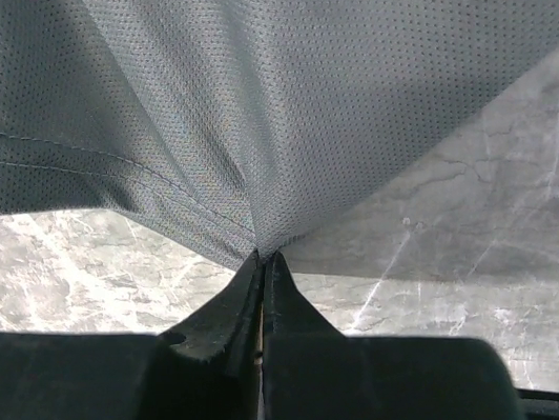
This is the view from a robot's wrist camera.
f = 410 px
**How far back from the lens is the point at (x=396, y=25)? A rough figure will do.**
Somewhere near 0.09 meters.

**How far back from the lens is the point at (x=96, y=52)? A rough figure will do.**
Somewhere near 0.11 meters.

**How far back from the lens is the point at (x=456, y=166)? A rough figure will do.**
Somewhere near 0.11 meters.

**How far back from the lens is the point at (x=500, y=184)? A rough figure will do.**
Somewhere near 0.11 meters.

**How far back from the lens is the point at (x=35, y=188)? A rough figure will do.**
Somewhere near 0.11 meters.

